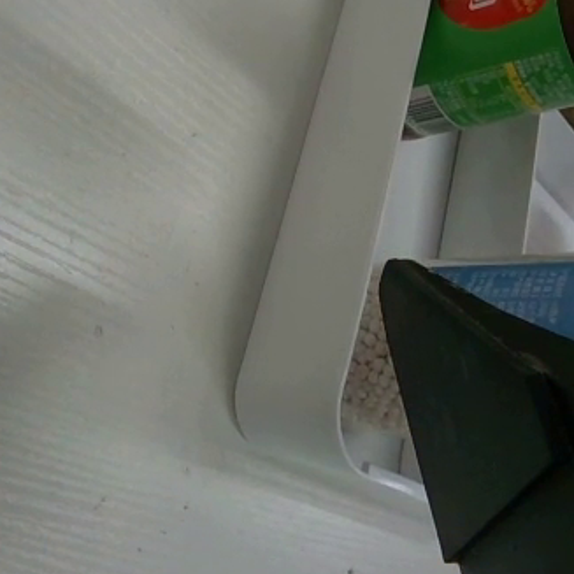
> Sideways, where's the blue label at pixel (541, 294) compared to the fingertips?
(A) right by 9 centimetres
(B) left by 9 centimetres
A
> Depth of the blue label at pixel (541, 294) from the viewer?
(A) 4 centimetres
(B) 18 centimetres
(C) 8 centimetres
B
